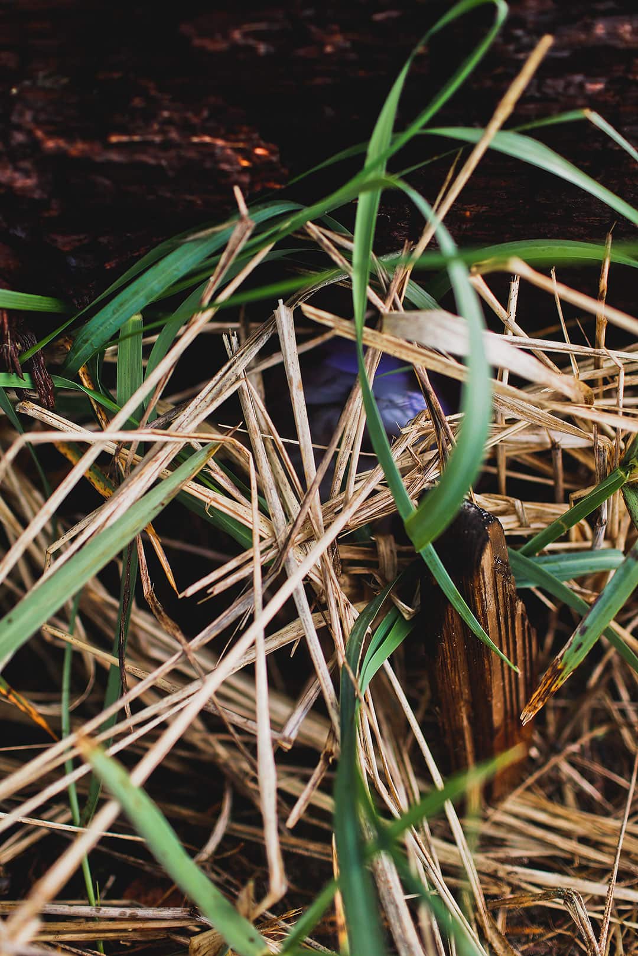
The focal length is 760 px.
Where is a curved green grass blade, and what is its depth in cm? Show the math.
Location: (371, 405)
Opposite edges: (409, 60), (491, 648)
Span in the image = sqrt((491 - 409)**2 + (648 - 60)**2) = 594 px
Actual span ~ 18.0 cm
Distance from the camera = focal length * actual span / span in the image = 760 * 18.0 / 594 = 23.0 cm
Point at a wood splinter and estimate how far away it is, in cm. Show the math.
Location: (466, 660)
Opposite edges: (466, 502), (492, 797)
Span in the image = sqrt((492 - 466)**2 + (797 - 502)**2) = 296 px
Actual span ~ 11.5 cm
Distance from the camera = focal length * actual span / span in the image = 760 * 11.5 / 296 = 29.5 cm
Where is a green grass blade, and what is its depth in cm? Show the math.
Location: (472, 405)
Opposite edges: (420, 196), (429, 543)
Span in the image = sqrt((429 - 420)**2 + (543 - 196)**2) = 347 px
Actual span ~ 9.2 cm
Distance from the camera = focal length * actual span / span in the image = 760 * 9.2 / 347 = 20.1 cm
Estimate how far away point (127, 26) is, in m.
0.233
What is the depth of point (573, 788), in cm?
36.3
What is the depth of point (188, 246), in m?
0.258
